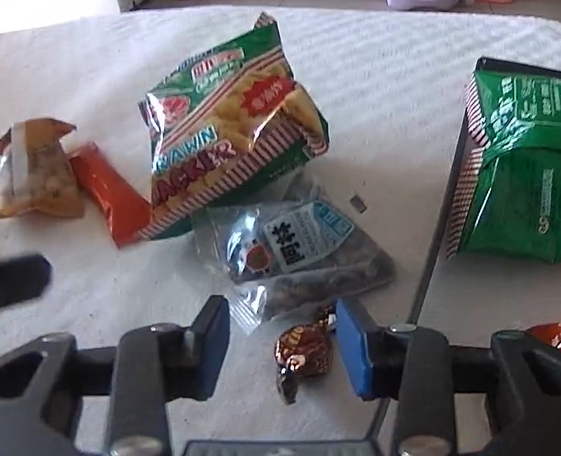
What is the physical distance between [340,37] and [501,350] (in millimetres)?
403

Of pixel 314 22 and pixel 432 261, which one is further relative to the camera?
pixel 314 22

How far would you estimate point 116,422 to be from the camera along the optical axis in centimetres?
6.3

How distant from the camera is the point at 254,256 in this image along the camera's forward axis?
0.22 m

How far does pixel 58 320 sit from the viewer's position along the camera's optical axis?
0.766 ft

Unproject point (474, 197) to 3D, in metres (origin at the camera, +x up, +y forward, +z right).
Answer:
(0.013, 0.214, 0.089)

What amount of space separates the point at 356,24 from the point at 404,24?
48 mm

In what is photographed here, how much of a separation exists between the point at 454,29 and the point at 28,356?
1.515 ft

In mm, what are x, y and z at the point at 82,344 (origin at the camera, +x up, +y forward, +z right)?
(-58, 222, -96)

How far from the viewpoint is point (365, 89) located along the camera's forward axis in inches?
14.21

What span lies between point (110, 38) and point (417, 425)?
21.48 inches

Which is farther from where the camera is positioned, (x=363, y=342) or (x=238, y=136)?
(x=238, y=136)

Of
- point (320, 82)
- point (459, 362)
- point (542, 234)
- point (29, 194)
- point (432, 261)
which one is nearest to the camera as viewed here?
point (459, 362)

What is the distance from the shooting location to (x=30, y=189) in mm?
279

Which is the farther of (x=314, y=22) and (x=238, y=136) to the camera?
(x=314, y=22)

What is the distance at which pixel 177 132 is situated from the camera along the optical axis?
0.24m

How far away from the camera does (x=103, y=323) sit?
230mm

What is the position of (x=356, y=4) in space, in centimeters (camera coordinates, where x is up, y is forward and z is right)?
(83.1, 169.0, 28.4)

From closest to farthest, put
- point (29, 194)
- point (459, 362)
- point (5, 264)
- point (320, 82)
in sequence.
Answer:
1. point (459, 362)
2. point (5, 264)
3. point (29, 194)
4. point (320, 82)

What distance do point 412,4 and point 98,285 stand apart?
1646mm

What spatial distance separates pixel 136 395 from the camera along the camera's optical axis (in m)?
0.07

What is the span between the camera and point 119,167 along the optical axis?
1.060 feet

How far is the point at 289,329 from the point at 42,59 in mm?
460
